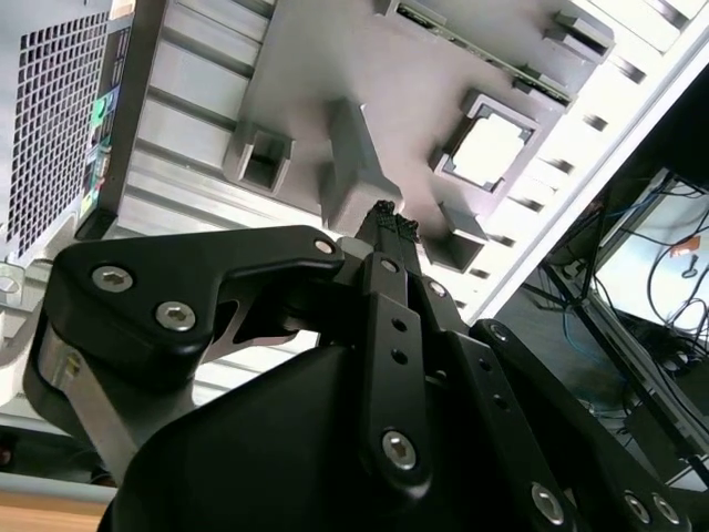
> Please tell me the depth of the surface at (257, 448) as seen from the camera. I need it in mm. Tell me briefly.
The surface at (257, 448) sits 62 mm from the camera.
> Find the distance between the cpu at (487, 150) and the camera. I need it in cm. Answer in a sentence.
From where the picture was taken, the cpu at (487, 150) is about 32.2 cm away.
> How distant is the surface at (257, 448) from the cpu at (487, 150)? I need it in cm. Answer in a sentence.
The vector from the cpu at (487, 150) to the surface at (257, 448) has a length of 30.4 cm.
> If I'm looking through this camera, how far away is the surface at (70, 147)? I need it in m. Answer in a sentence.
From the viewpoint of this photo, the surface at (70, 147) is 0.230 m away.
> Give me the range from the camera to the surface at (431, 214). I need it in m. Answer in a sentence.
The surface at (431, 214) lies at roughly 0.368 m from the camera.
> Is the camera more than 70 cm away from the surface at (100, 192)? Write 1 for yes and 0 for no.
0
